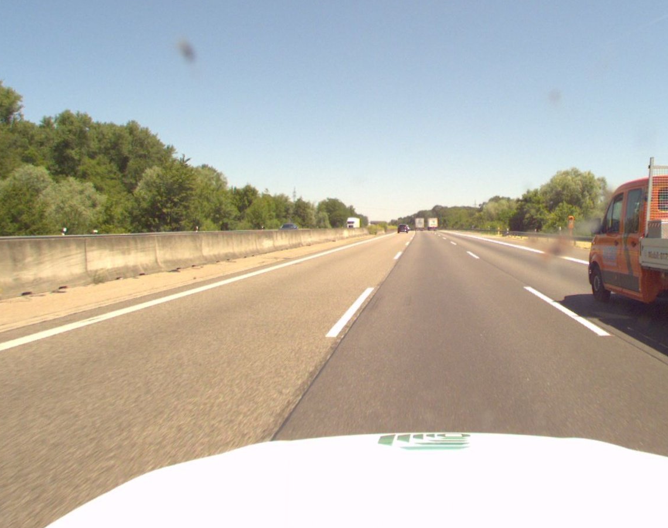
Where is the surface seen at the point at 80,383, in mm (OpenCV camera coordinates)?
(-2340, 1103, 5971)

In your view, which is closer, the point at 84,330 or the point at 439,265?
the point at 84,330

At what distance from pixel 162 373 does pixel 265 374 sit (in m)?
1.03

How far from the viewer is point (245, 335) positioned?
803 cm

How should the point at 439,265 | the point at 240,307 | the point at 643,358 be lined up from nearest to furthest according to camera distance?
the point at 643,358 → the point at 240,307 → the point at 439,265

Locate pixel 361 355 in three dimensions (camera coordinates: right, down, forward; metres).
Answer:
(0.37, 1.02, 6.60)

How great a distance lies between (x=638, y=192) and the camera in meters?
8.48

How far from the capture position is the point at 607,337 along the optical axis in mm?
7078

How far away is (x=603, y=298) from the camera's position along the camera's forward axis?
34.7 ft

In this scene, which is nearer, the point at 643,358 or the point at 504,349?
the point at 643,358

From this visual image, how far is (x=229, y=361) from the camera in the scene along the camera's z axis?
6637 millimetres

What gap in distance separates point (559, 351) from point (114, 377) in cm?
477

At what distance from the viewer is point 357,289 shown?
517 inches

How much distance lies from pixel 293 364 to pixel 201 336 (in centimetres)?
222

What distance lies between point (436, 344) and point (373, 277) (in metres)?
8.76

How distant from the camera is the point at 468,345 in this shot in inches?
271

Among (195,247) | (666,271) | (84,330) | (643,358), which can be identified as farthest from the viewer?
(195,247)

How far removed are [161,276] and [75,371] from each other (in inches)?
418

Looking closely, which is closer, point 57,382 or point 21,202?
point 57,382

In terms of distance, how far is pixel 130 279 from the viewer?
16320 millimetres

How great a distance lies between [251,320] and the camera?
9.36 m

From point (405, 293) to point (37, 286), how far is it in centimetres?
799

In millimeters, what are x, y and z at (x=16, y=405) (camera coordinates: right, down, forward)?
(-2605, 1148, 5375)
